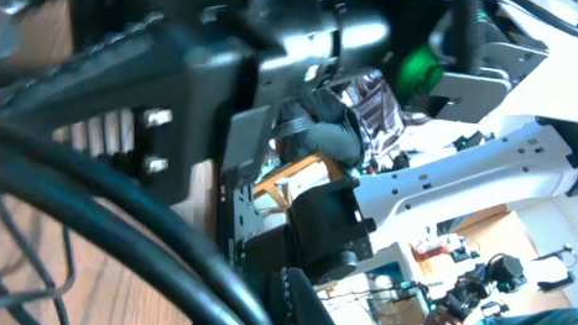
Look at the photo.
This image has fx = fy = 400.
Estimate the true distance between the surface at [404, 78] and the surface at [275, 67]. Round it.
10 cm
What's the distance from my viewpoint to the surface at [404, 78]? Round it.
20 cm
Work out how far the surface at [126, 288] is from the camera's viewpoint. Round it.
32 cm
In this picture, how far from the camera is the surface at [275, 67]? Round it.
12 cm
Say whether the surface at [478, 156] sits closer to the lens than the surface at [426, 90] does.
No
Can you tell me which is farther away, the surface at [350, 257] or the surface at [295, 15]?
The surface at [350, 257]
